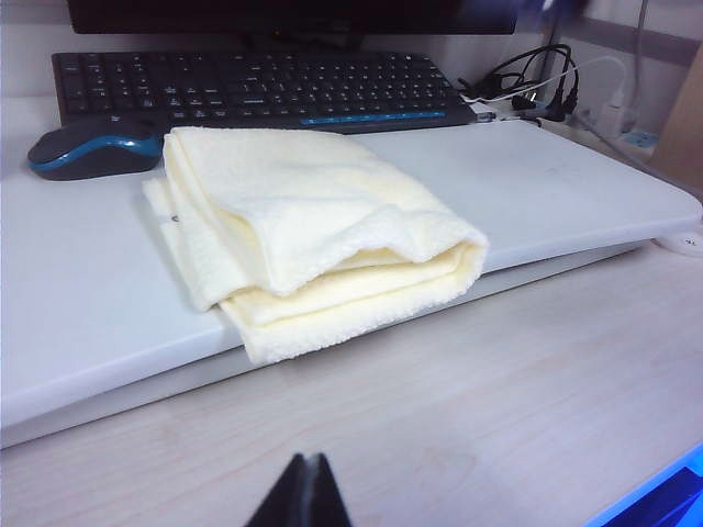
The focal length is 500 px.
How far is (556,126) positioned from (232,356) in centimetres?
62.9

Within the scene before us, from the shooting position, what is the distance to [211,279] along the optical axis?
26.1 cm

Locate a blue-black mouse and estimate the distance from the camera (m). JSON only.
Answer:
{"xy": [93, 148], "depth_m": 0.374}

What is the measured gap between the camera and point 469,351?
345 millimetres

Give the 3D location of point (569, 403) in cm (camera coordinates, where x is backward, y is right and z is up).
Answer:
(-31.5, 13.1, -8.7)

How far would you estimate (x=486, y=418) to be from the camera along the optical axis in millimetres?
298

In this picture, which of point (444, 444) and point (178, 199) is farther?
point (178, 199)

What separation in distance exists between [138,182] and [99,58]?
0.191m

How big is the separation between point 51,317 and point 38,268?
0.160 ft

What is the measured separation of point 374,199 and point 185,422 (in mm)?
177

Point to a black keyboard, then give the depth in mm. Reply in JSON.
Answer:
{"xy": [254, 89], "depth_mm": 510}

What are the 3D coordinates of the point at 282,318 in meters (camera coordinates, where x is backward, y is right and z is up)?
(-0.257, -0.040, -0.028)

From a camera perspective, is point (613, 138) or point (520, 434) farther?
point (613, 138)

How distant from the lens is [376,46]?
2.259 feet

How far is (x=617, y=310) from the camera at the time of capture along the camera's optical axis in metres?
0.405

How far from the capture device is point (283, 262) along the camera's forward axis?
0.258m

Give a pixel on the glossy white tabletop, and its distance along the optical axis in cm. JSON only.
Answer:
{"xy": [77, 286], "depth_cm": 27.5}

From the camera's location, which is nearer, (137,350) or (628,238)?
(137,350)

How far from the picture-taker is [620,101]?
2.286 feet

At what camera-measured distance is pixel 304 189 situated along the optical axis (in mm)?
328
